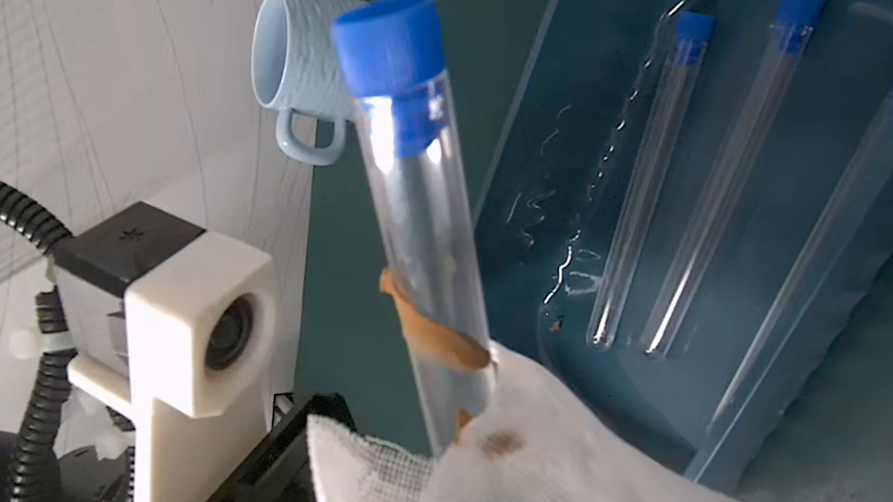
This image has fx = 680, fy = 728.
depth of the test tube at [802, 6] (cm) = 27
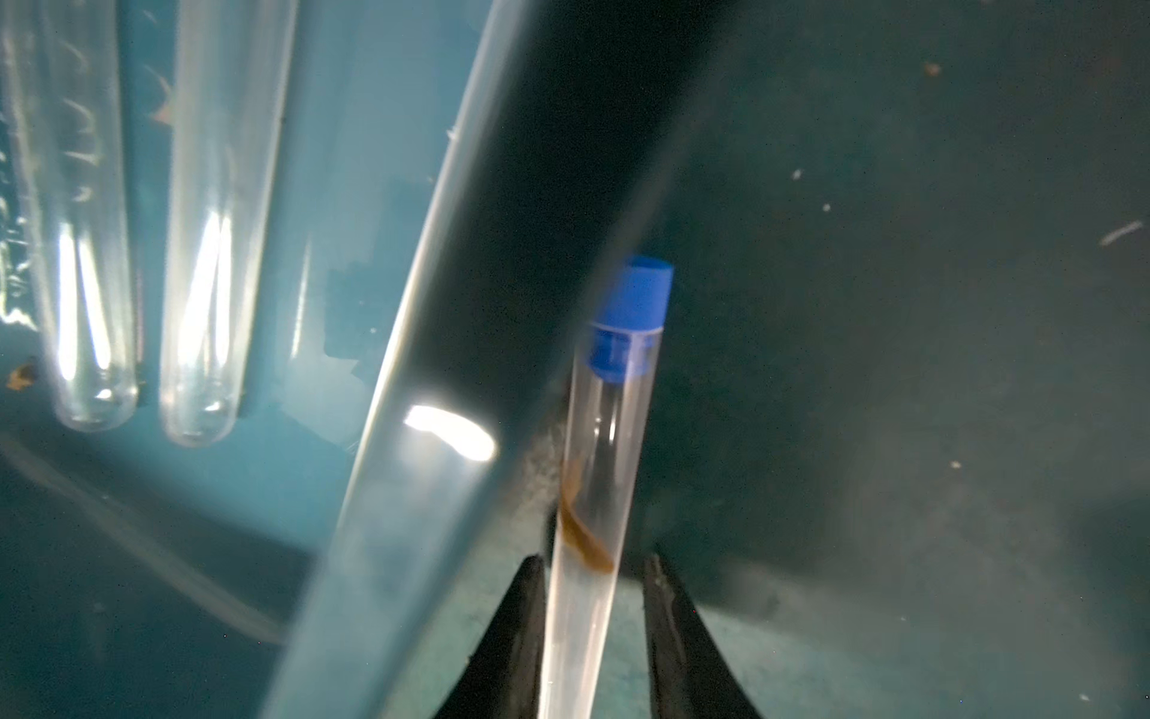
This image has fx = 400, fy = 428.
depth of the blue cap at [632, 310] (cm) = 7
